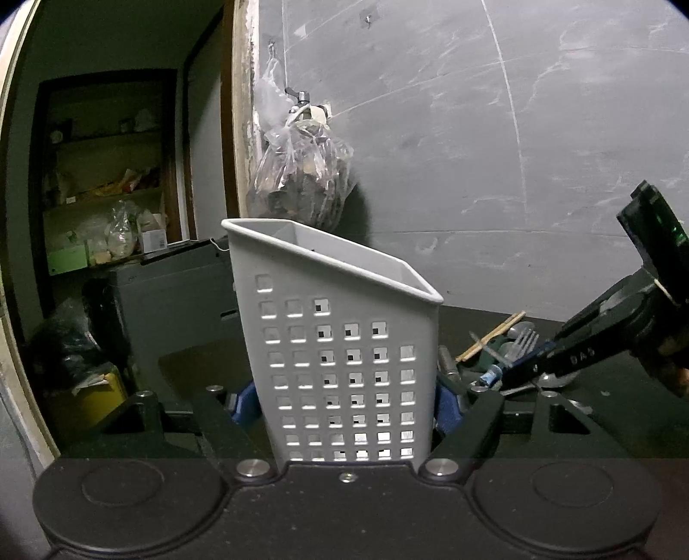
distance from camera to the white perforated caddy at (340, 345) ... 0.111 meters
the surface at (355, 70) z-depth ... 0.614 meters
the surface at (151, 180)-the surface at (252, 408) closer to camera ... The surface at (252, 408)
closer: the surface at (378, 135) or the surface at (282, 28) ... The surface at (378, 135)
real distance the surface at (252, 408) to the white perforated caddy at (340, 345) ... 0.046 meters
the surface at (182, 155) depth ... 1.593 meters
